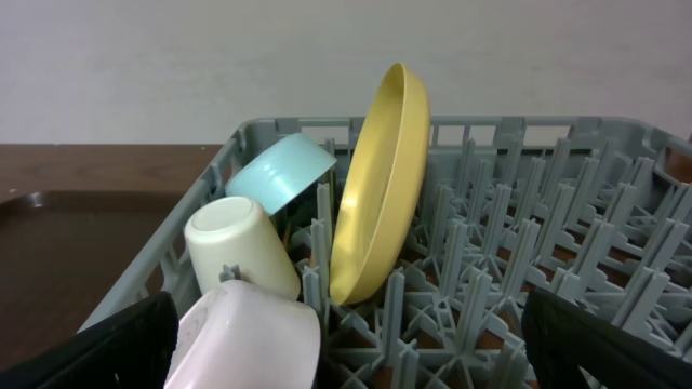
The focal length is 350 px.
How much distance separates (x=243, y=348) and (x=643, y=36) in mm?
689

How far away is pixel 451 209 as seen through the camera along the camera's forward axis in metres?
0.41

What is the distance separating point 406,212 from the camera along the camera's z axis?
189 mm

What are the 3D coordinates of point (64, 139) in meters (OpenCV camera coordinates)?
(-0.518, -0.099, 0.646)

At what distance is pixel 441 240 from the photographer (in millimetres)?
337

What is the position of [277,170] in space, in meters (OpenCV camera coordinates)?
(-0.057, -0.020, 0.308)

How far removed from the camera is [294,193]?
11.91 inches

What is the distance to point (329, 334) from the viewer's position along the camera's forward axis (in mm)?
272

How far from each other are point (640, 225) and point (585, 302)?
14.4 cm

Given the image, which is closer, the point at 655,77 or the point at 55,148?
the point at 655,77

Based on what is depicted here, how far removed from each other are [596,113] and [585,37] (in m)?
0.13

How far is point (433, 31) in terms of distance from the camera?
1.740 feet

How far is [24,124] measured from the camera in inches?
24.97

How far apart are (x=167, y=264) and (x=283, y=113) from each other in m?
0.40

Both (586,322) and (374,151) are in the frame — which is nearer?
(586,322)

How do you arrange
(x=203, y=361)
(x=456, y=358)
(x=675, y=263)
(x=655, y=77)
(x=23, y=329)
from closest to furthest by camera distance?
1. (x=203, y=361)
2. (x=456, y=358)
3. (x=23, y=329)
4. (x=675, y=263)
5. (x=655, y=77)

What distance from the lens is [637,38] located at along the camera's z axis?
52.4cm
